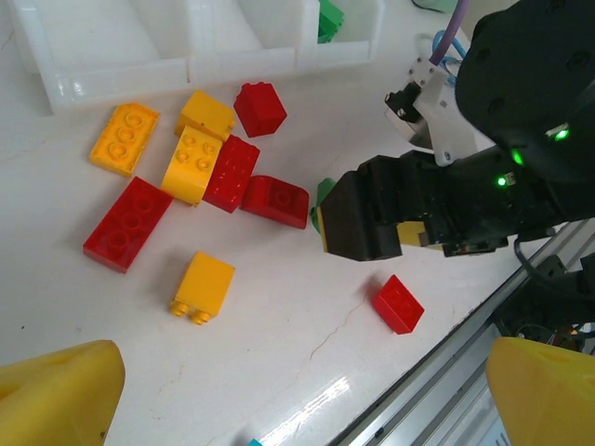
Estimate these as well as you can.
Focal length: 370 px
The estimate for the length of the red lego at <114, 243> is 2.5 in.
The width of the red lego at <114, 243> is 1.2 in.
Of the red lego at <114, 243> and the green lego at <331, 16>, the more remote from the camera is the green lego.
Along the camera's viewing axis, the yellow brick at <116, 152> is 11.0 in out.
